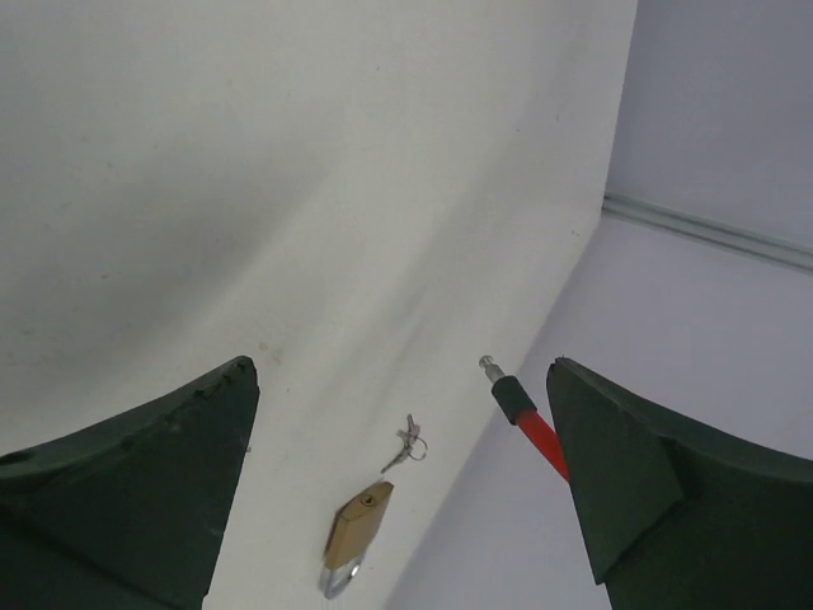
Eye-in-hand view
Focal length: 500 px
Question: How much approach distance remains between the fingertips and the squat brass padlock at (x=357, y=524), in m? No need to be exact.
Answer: ~0.03m

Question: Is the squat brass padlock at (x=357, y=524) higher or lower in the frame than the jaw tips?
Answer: lower

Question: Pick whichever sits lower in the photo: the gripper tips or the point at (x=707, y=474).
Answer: the point at (x=707, y=474)

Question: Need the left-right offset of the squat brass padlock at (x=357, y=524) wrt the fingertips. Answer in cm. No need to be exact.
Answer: left: 4cm

